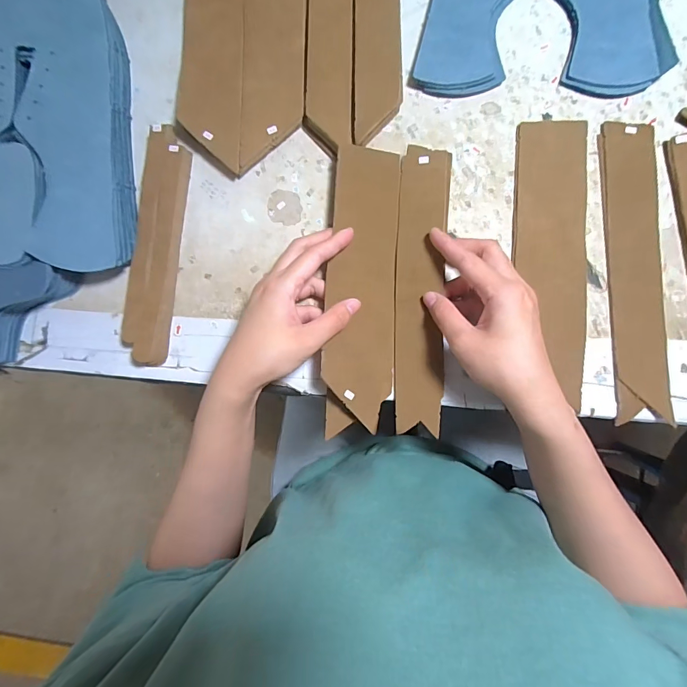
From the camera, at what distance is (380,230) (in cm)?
32.3

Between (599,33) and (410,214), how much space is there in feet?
0.721

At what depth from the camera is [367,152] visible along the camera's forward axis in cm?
33.2

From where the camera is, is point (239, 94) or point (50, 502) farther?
point (50, 502)

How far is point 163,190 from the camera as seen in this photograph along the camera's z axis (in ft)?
1.095

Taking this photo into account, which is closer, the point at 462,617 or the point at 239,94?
the point at 462,617

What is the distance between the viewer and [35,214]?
33.1cm

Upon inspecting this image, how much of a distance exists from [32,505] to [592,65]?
184.3cm

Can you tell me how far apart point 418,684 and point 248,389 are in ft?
0.612

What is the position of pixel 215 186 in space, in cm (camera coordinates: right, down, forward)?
(-11.7, -14.4, 35.3)

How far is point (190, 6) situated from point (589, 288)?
1.453 ft

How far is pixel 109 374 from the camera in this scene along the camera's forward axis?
1.135 feet

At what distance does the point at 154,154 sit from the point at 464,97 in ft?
0.915

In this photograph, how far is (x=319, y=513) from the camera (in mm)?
236

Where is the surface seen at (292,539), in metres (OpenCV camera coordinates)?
(-0.028, 0.107, 0.210)

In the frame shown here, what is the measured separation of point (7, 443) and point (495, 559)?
5.596 ft

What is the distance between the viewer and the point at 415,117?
342 mm

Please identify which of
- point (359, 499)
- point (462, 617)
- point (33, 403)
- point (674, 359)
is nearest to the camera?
point (462, 617)

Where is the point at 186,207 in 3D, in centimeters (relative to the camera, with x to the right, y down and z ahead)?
(-14.4, -12.5, 35.4)

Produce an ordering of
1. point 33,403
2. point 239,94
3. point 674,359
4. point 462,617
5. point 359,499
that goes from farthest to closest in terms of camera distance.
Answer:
point 33,403 → point 239,94 → point 674,359 → point 359,499 → point 462,617

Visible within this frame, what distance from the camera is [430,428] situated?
315mm

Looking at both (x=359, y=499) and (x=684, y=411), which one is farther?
(x=684, y=411)

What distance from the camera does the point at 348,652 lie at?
0.161m
